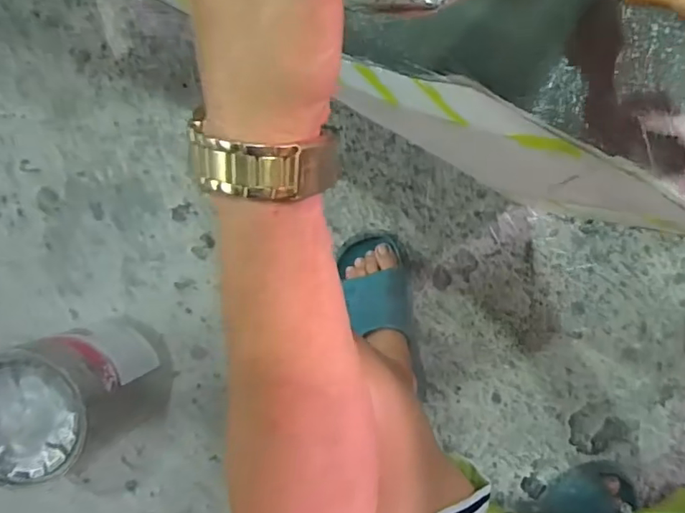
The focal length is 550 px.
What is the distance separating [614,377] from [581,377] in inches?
1.84

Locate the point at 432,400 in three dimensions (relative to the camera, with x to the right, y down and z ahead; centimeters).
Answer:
(13.4, 21.3, 80.3)

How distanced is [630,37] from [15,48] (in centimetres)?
84.0

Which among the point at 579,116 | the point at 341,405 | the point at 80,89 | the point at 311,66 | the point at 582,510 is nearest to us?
the point at 311,66

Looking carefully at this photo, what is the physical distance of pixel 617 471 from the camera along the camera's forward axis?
2.461 feet

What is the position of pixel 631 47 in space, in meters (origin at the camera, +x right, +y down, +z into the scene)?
(0.190, -0.138, 0.341)

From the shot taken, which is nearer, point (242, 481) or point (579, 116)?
point (242, 481)

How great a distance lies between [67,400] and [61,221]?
0.318m

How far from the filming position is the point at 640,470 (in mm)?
749

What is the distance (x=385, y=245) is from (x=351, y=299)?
0.092 m

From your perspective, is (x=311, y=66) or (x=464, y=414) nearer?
(x=311, y=66)

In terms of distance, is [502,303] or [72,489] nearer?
[502,303]

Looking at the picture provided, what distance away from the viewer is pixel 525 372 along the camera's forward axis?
0.779m

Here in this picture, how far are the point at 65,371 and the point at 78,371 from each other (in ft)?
0.045

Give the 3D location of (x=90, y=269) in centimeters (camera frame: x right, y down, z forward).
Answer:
(-36.5, 1.9, 87.1)

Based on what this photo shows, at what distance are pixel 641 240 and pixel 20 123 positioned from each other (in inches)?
36.42

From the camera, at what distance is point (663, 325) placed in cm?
73.5

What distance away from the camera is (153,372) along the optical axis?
0.798m

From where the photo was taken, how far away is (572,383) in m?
0.765

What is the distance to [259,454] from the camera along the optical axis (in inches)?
10.42

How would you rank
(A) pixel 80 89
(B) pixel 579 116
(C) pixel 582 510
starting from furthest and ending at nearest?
(A) pixel 80 89
(C) pixel 582 510
(B) pixel 579 116

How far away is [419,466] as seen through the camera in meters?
0.404

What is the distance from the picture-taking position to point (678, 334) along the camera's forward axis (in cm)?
73.2
